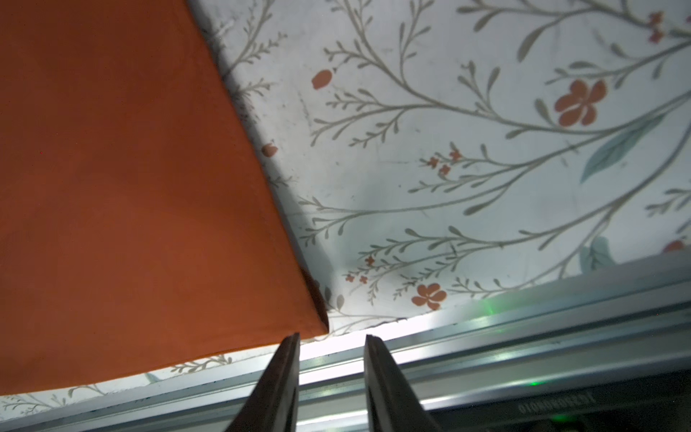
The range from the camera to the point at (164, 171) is 4.8 inches.
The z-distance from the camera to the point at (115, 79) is 4.4 inches.
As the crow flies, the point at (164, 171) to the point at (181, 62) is 1.9 inches.
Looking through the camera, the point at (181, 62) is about 4.2 inches away.
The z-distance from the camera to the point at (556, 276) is 4.4 inches.
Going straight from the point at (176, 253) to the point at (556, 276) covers 7.6 inches.
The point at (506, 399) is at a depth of 5.2 inches.
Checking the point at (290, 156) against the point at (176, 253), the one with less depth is the point at (290, 156).
